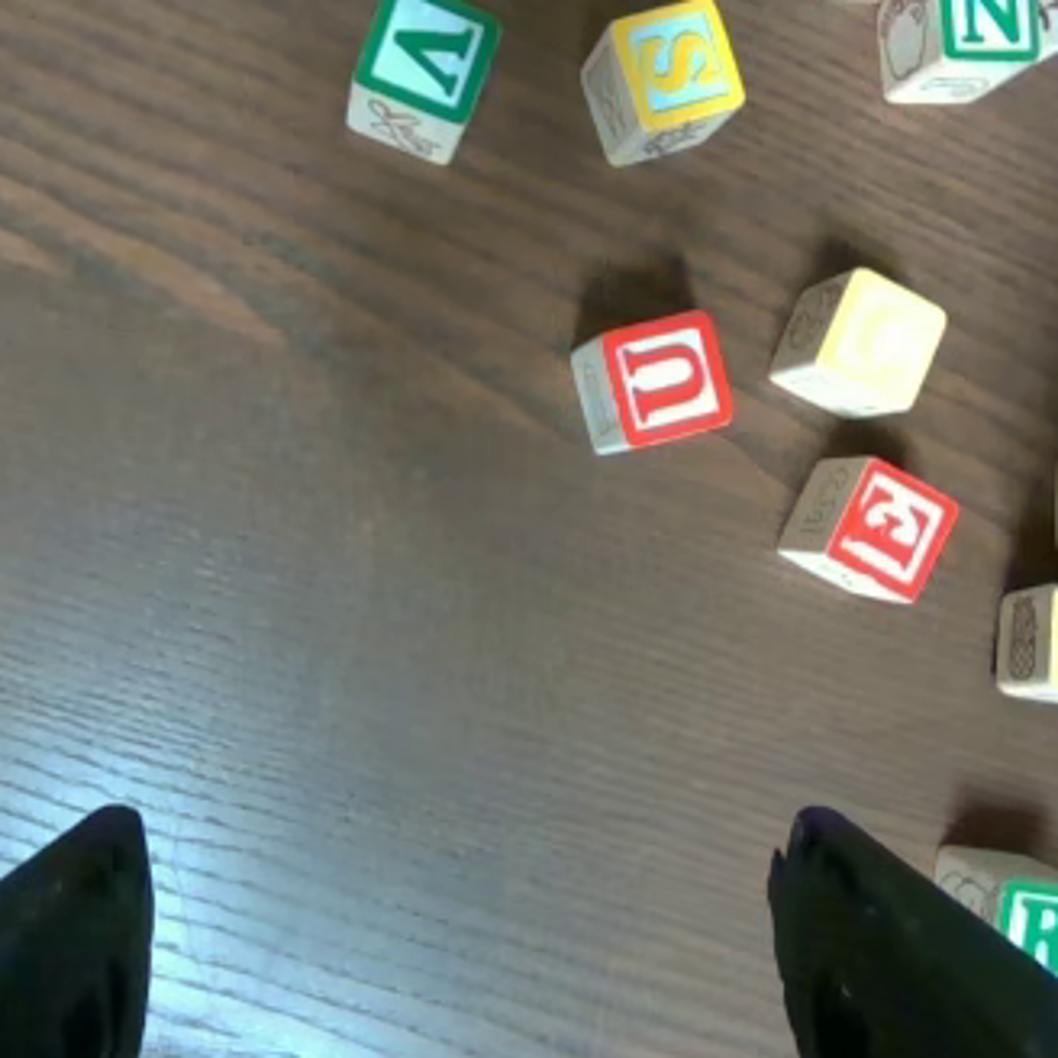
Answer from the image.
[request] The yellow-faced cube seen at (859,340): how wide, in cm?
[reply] approximately 3.7 cm
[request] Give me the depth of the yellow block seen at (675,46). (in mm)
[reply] approximately 267 mm
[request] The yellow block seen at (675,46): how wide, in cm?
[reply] approximately 2.9 cm
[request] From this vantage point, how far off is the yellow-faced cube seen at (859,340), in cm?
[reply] approximately 27.4 cm
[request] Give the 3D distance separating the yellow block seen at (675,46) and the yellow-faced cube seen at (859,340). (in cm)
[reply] approximately 8.9 cm
